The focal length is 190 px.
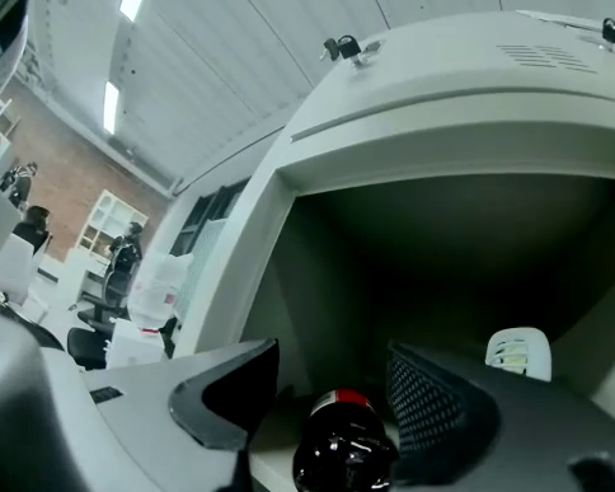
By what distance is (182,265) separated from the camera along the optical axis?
1.08m

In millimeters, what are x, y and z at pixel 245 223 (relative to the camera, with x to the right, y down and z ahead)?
(-41, -15, 126)

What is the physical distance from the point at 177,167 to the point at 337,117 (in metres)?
4.33

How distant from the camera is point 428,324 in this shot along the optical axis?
0.33 metres

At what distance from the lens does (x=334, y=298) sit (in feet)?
0.84

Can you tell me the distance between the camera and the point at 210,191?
3.20 metres

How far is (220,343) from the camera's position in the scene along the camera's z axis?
109 mm

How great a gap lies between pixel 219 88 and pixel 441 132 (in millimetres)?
2381

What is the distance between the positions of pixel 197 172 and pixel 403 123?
3.73m

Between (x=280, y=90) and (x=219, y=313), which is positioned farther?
(x=280, y=90)

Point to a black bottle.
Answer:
(338, 463)

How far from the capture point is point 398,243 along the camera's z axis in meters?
0.23

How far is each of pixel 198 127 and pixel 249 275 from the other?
2.97 meters

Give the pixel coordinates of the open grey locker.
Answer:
[460, 80]

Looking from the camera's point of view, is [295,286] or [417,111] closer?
[417,111]

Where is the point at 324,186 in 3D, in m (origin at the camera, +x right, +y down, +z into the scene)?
(0.011, -0.042, 0.130)

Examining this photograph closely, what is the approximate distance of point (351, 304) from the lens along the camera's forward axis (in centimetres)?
29.5

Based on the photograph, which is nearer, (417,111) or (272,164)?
(417,111)

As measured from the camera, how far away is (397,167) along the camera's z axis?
94mm
